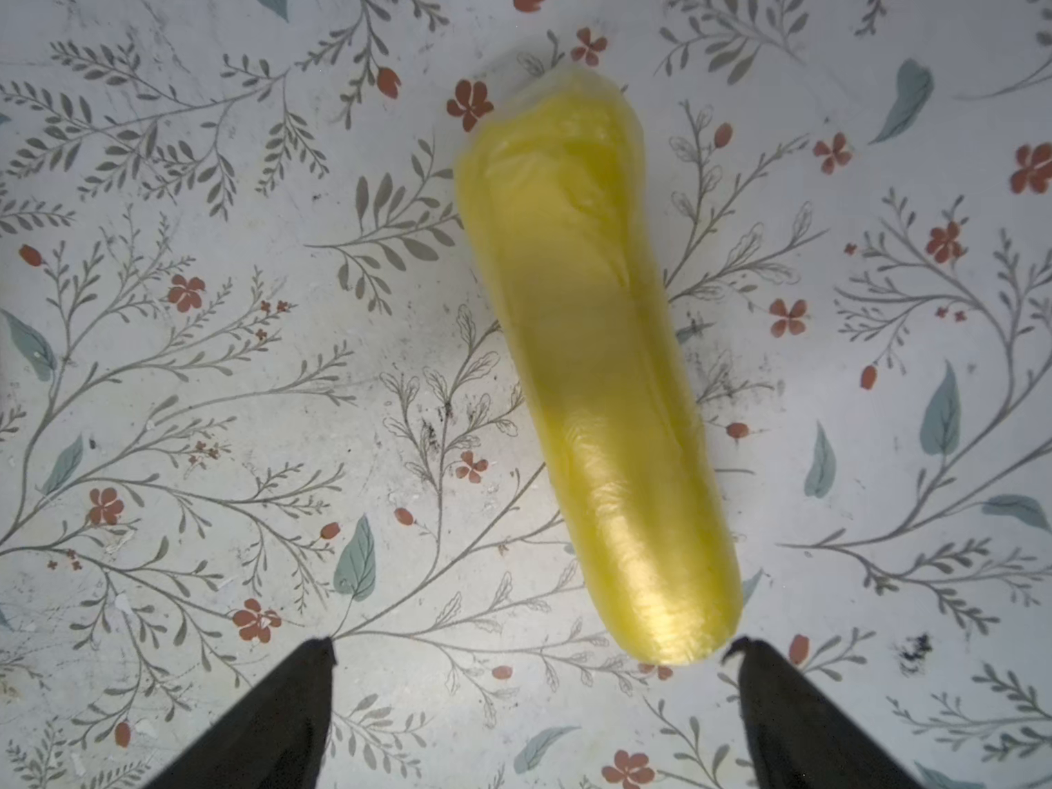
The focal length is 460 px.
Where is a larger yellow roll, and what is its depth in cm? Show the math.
Pixel: (549, 174)
Opposite edges: (523, 390), (680, 355)
Span in the image = √((680 − 523)² + (390 − 355)²) = 161 px
Physical span ≈ 4.7 cm
Depth = focal length × physical span / span in the image = 460 × 4.7 / 161 = 13.4 cm
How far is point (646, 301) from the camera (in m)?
0.131
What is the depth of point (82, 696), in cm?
20.1
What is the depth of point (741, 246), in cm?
17.0
